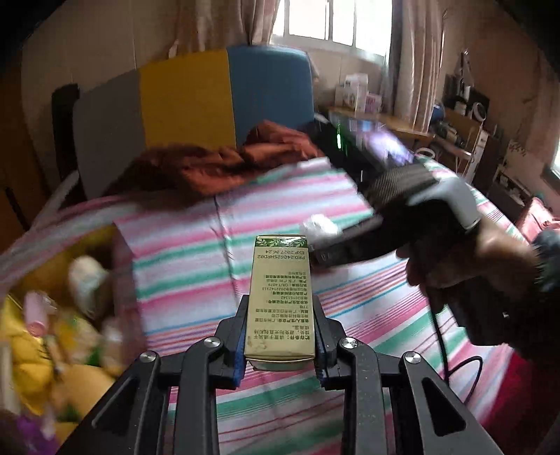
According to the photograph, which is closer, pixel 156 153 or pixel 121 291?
pixel 121 291

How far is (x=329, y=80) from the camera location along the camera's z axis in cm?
103.3

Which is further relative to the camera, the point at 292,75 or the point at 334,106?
the point at 334,106

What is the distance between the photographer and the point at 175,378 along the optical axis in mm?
62

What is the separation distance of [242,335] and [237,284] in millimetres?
135

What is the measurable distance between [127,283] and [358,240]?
21.5cm

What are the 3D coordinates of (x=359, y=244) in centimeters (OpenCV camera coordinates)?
(5.0, 0.0, 12.7)

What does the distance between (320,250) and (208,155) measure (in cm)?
28.1

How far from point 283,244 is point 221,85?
2.896 feet

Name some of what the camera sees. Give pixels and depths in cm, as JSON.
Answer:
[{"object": "gold carton", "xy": [278, 298], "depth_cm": 9.9}, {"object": "headboard", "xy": [189, 98], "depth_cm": 65.5}]

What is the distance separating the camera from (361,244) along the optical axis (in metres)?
0.126

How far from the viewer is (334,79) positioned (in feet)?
3.391

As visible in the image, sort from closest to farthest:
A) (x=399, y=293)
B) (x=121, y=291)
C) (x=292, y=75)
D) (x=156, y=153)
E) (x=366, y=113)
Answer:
(x=121, y=291), (x=399, y=293), (x=156, y=153), (x=292, y=75), (x=366, y=113)

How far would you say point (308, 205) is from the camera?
13.00 inches

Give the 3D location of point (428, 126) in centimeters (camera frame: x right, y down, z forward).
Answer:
(120.8, -95.4, 121.9)

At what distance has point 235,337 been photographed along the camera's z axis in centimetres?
8.2

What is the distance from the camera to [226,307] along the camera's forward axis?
0.199 m

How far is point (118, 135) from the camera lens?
2.032 ft
